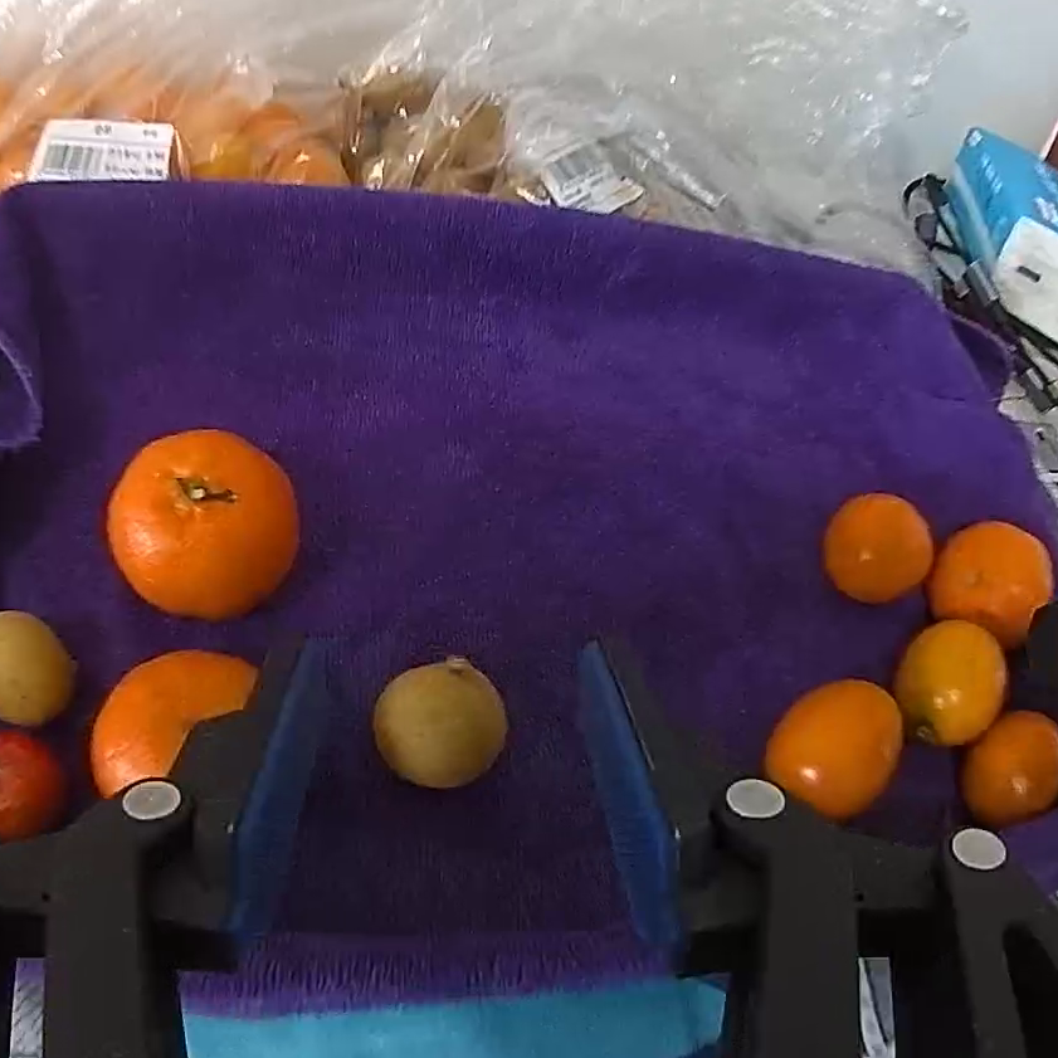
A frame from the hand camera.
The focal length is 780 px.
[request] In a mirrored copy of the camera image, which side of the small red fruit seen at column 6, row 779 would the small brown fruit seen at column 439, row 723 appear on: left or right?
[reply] left
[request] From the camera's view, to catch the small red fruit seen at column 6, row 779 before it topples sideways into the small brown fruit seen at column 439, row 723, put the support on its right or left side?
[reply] right
